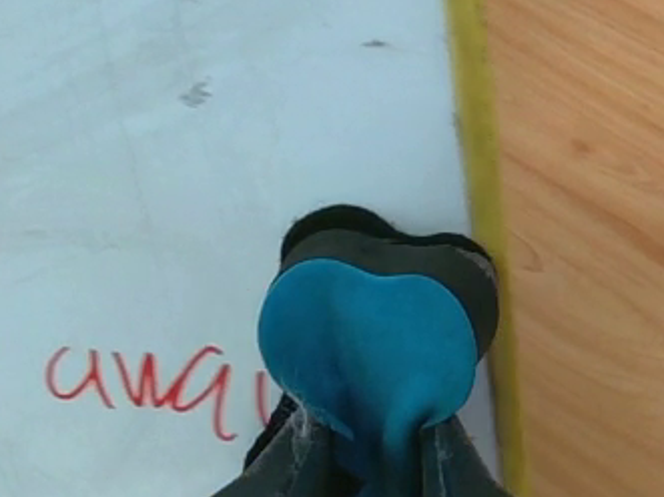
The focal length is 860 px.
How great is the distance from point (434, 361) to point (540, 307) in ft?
0.606

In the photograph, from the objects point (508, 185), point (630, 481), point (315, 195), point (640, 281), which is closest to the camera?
point (315, 195)

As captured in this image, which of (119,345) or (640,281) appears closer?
(119,345)

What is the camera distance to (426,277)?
12.2 centimetres

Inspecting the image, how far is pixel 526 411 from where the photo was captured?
0.282 m

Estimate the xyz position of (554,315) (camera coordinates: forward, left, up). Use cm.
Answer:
(29.4, -7.8, -2.4)

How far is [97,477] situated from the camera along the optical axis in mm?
182

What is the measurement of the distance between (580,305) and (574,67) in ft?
0.332

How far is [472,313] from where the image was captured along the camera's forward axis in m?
0.123

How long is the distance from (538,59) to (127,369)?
0.234 metres

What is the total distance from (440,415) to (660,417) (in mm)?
177

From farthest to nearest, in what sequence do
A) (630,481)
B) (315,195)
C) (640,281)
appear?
(640,281)
(630,481)
(315,195)

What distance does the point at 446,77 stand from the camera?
0.448ft

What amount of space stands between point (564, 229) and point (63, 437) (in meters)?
0.196

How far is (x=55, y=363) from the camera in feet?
0.554

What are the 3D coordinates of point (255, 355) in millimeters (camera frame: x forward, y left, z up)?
(163, 14, -20)

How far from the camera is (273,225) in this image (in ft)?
0.498

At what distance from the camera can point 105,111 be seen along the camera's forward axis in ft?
0.479

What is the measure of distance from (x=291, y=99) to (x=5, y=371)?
0.080 m

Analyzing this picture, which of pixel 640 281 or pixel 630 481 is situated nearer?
pixel 630 481

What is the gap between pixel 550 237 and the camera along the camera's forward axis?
0.308 meters

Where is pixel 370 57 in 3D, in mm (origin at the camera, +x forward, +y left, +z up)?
(137, -6, 30)

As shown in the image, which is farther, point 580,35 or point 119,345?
point 580,35
